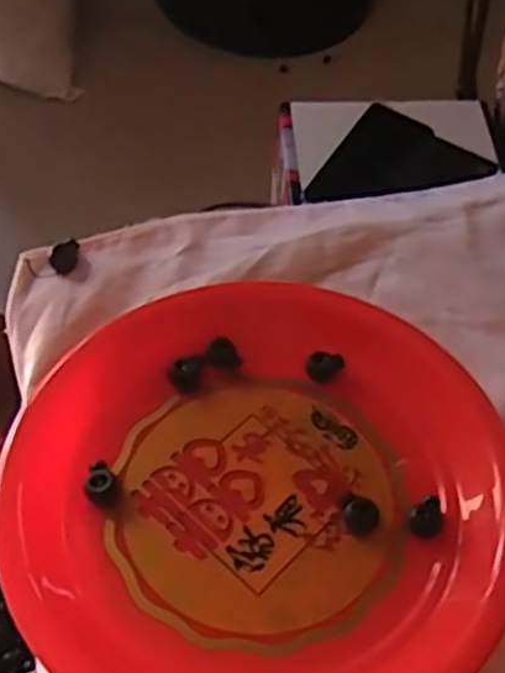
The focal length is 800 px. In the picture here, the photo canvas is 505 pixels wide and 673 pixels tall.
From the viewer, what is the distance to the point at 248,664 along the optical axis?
36.6cm

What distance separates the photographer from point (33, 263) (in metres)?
0.509

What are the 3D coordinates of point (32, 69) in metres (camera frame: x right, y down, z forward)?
(-0.340, -0.413, 1.261)

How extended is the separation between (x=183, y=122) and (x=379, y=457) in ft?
3.431

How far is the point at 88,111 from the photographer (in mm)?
1318

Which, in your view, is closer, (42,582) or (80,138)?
(42,582)

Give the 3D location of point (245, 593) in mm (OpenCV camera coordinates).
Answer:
(-4, 125, 387)

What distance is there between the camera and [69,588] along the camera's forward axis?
375 mm

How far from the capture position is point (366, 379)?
1.510ft

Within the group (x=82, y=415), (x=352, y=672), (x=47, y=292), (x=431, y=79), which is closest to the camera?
(x=352, y=672)

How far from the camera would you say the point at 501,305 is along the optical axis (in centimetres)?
51.7

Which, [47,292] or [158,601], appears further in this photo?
[47,292]

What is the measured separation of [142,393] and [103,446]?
3.9cm

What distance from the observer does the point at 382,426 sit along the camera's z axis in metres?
0.446

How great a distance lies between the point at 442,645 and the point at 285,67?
114.6 cm

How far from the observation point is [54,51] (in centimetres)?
126.0

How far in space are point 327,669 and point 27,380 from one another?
0.238 meters

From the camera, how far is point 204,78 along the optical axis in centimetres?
133.6

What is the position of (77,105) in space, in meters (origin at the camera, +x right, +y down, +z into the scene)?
(-0.284, -0.374, 1.314)

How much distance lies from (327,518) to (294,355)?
0.102 m

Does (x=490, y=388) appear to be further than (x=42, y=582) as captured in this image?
Yes

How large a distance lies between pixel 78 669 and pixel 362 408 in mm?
205

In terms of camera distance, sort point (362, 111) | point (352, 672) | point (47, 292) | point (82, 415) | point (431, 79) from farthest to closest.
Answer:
1. point (431, 79)
2. point (362, 111)
3. point (47, 292)
4. point (82, 415)
5. point (352, 672)
